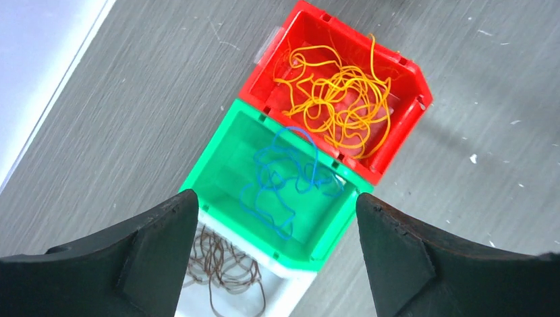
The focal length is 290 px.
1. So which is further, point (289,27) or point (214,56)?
point (214,56)
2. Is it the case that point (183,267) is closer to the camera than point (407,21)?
yes
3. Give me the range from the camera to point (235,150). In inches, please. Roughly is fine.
15
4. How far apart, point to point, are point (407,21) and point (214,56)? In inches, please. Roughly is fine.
10
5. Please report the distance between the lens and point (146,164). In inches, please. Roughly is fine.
16
